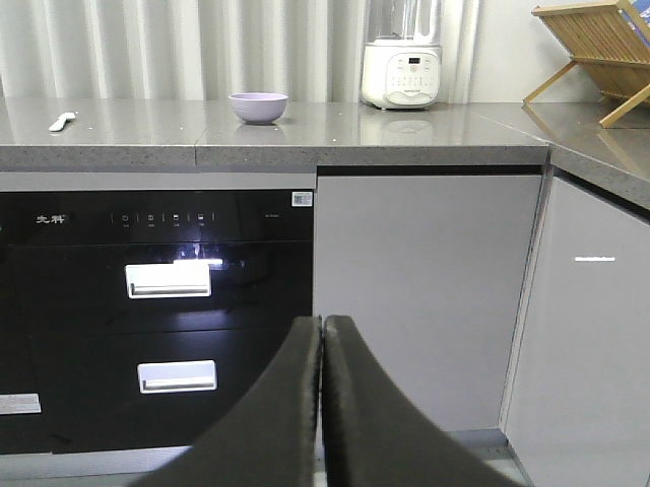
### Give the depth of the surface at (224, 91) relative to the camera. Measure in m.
1.541 meters, roughly.

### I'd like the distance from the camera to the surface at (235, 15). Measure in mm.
I'd estimate 1431 millimeters.

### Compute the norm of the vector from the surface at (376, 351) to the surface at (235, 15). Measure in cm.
It's about 99.7 centimeters.

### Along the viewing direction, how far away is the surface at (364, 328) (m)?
It's about 1.121 meters away.

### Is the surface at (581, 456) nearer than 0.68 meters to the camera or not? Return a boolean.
false

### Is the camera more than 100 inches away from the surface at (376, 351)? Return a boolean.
false

